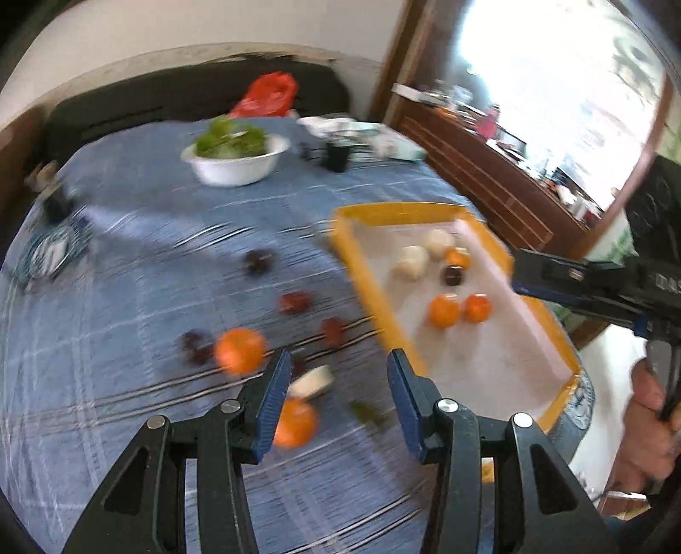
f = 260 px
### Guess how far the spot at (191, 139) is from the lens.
Roughly 42.4 cm from the viewpoint.

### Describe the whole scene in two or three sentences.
A black gripper reaches over a table covered with a blue striped cloth, where orange fruits, dark round items and a pale chunk are scattered. To the right is a tray with a yellow rim holding similar items, and a hand is visible at the right edge near some black equipment. A white bowl and a red item sit toward the back, with a wooden dresser and mirror beyond.

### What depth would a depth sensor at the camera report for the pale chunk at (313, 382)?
It's about 18.3 cm away.

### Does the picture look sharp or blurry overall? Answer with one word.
Blurry

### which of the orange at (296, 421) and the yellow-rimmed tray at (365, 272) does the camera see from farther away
The yellow-rimmed tray, I'd say.

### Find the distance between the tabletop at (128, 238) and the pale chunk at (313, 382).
Looks like 28.1 cm.

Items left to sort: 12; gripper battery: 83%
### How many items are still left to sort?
12 items

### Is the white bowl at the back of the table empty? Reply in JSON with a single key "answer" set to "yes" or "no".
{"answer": "no"}

